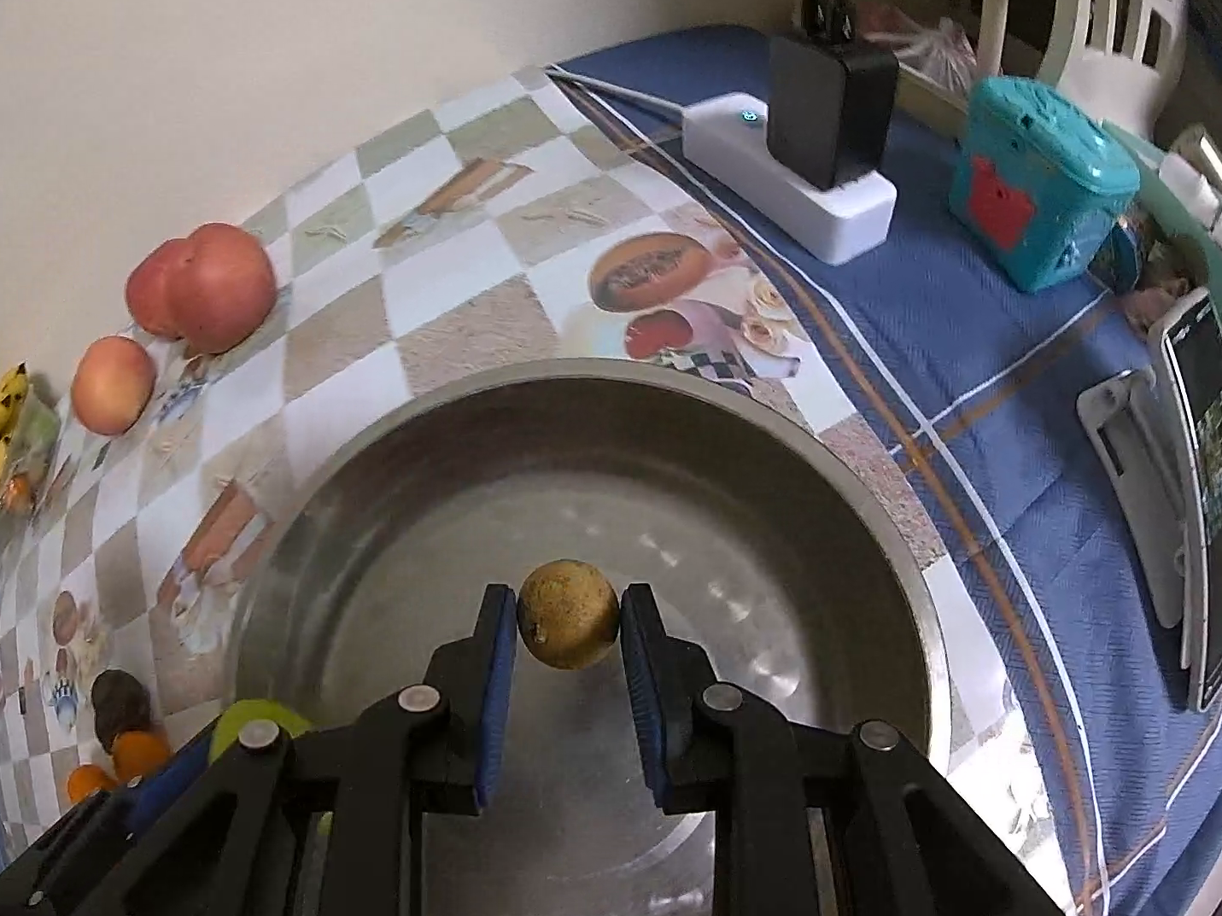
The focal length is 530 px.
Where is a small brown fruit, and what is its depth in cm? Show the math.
Pixel: (566, 601)
Endpoints: (568, 560), (568, 668)
Size in the image = 668 - 560 = 108 px
Actual size ≈ 2.6 cm
Distance = focal length * actual size / size in the image = 530 * 2.6 / 108 = 12.8 cm
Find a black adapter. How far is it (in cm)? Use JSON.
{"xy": [832, 92], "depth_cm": 13.9}
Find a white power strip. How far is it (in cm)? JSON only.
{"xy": [837, 223], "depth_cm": 18.1}
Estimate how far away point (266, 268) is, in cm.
26.6
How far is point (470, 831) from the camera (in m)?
0.146
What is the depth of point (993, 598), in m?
0.128
